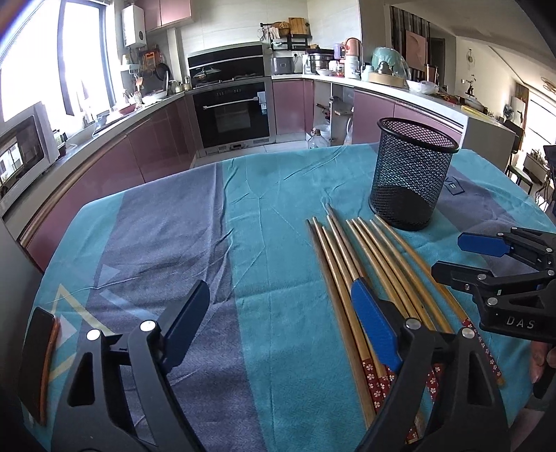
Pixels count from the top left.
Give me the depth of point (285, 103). Close to 80.7in.
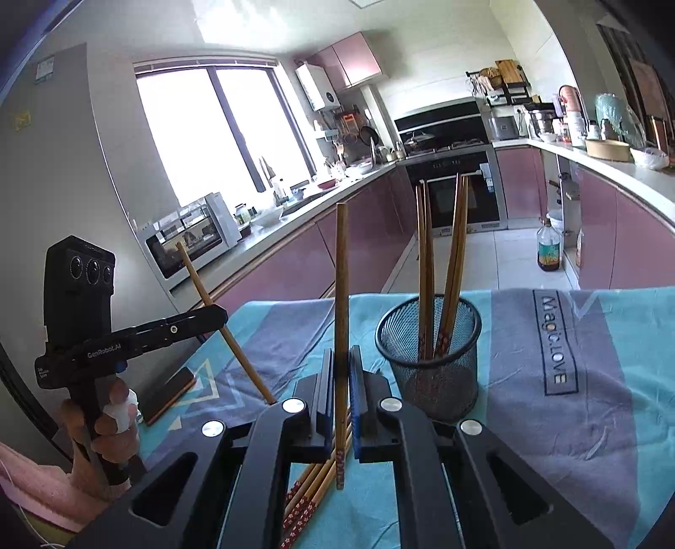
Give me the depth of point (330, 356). Close to 4.3in.
